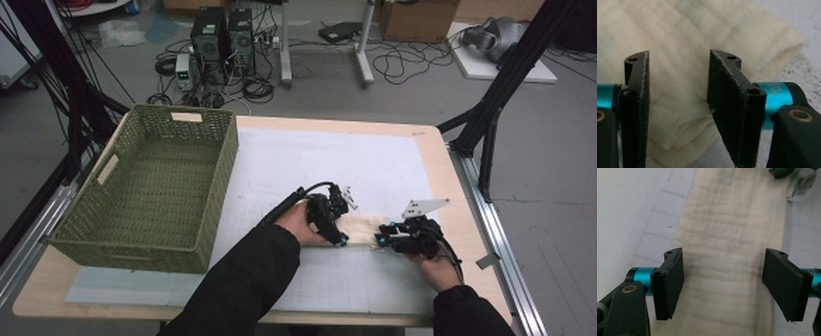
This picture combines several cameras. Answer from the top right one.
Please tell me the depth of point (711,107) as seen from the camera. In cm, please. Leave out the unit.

10

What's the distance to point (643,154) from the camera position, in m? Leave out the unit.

0.08

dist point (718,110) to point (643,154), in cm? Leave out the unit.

3

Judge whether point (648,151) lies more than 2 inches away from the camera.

yes

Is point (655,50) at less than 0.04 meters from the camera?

no

